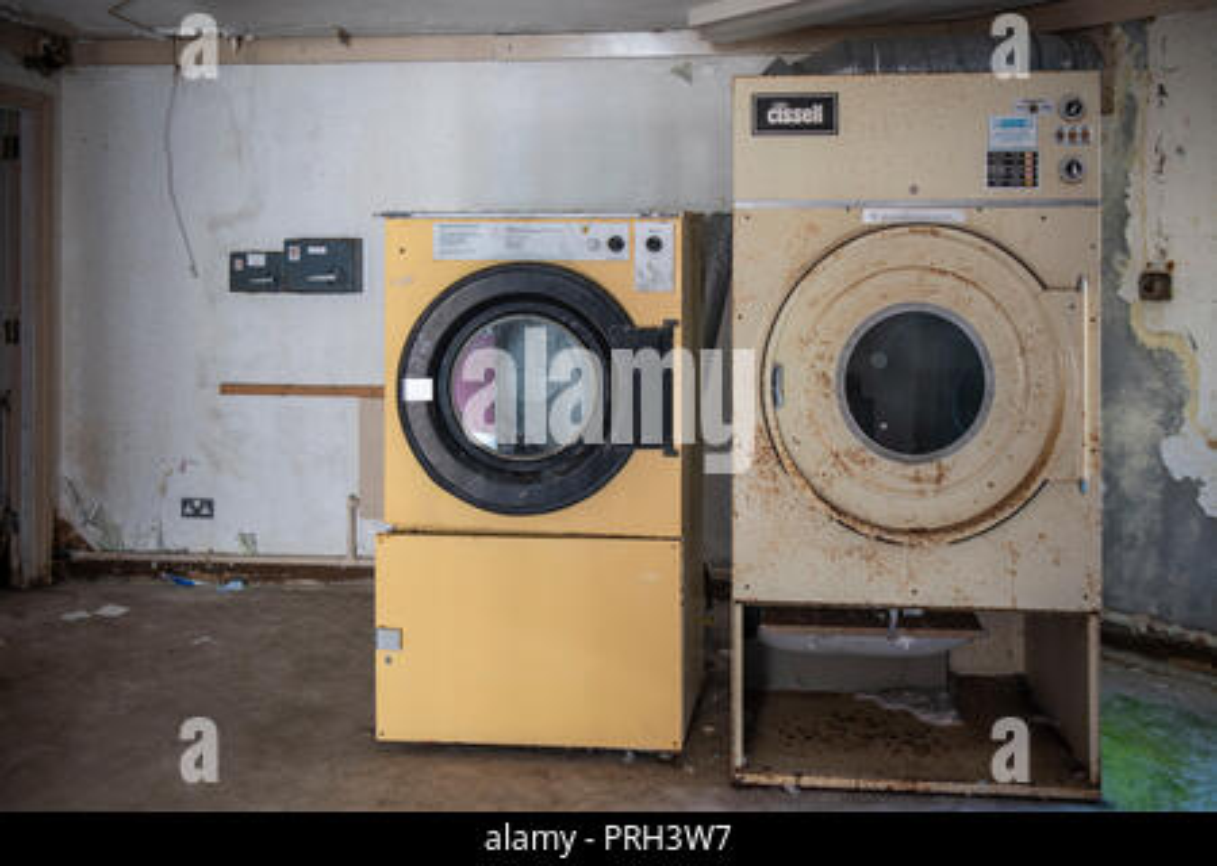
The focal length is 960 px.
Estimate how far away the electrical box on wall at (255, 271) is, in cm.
428.5
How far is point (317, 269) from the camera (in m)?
4.223
